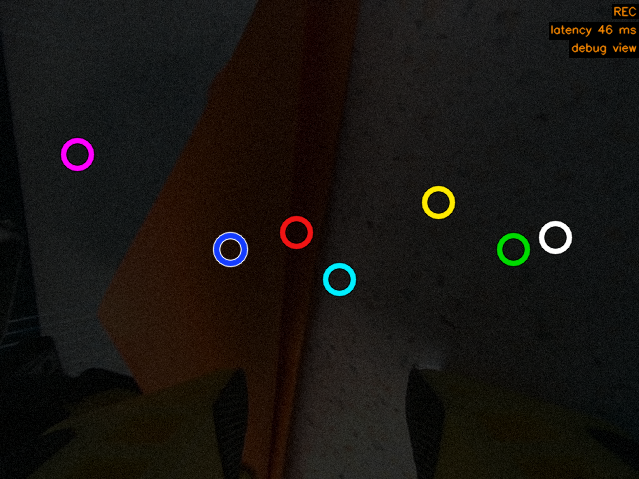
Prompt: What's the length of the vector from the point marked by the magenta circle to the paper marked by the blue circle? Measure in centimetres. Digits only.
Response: 25.4

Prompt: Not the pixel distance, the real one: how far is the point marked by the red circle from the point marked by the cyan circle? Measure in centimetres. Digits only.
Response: 2.0

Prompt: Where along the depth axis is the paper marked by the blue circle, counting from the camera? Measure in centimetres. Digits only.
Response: 13.5

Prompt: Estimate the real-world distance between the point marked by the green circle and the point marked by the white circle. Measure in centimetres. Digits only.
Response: 0.8

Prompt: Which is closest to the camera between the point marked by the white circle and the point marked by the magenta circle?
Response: point marked by the white circle

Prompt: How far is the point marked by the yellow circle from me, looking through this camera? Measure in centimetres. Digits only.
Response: 9.1

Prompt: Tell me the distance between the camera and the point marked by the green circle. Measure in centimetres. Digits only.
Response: 8.0

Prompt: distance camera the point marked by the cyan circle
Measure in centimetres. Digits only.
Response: 11.7

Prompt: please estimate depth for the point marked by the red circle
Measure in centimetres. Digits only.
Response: 12.1

